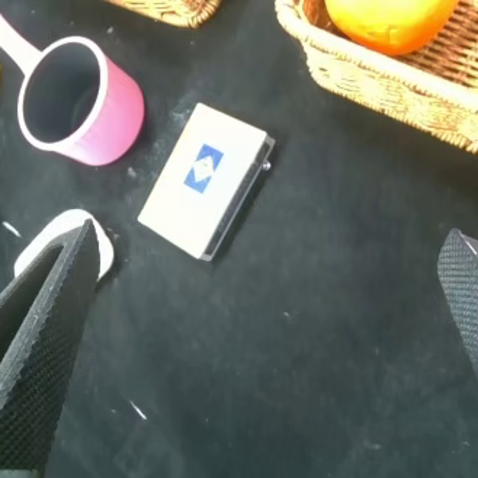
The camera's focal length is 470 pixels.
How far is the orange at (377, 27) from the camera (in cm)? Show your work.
Real size: about 5.7 cm
Edges: (337, 27), (442, 27)
Size in pixels = 442 - 337 = 105 px
Depth = focal length * real size / size in pixels = 470 * 5.7 / 105 = 25.5 cm
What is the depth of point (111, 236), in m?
0.385
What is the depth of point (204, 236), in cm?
33.0
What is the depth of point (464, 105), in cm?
22.0
